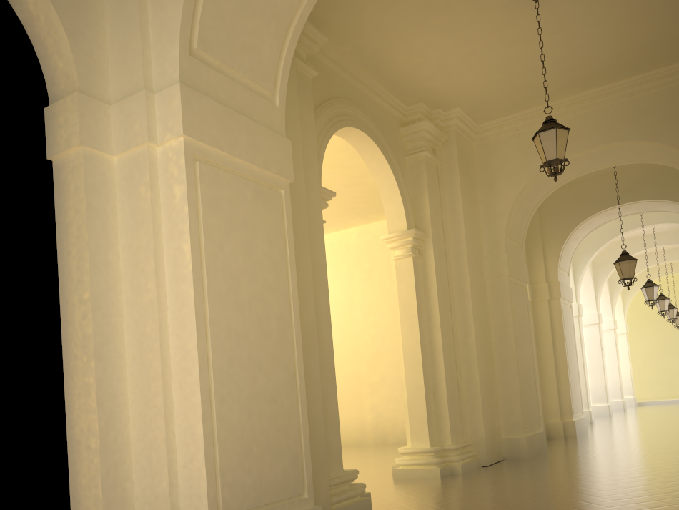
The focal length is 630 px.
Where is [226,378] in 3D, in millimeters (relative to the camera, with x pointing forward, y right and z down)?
(5009, -916, 992)

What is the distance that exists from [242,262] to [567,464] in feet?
24.7

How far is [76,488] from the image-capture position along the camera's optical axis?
474cm

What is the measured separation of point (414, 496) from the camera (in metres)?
8.25

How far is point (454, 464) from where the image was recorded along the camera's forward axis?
10.2m

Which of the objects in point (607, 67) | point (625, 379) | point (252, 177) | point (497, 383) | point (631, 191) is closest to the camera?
point (252, 177)

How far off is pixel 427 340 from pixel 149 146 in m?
6.90

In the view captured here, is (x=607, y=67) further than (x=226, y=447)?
Yes

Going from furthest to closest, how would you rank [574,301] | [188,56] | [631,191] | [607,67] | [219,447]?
[574,301] > [631,191] > [607,67] > [188,56] > [219,447]

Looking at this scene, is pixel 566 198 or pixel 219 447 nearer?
pixel 219 447

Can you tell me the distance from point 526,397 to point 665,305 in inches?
460

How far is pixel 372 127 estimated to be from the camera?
10.7 m

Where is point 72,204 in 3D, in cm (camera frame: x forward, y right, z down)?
(520, -214, -39)

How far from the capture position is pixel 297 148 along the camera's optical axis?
7534 mm

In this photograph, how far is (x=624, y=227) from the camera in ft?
67.1

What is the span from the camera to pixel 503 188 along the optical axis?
41.4 ft

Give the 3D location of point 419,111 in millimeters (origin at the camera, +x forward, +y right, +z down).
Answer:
(11855, 1442, -2548)

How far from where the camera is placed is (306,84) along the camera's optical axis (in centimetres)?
856

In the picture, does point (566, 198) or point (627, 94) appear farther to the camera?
point (566, 198)

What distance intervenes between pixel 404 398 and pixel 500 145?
5.38 m

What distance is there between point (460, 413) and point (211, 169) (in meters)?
7.45

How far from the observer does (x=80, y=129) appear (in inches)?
204

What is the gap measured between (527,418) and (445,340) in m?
2.61
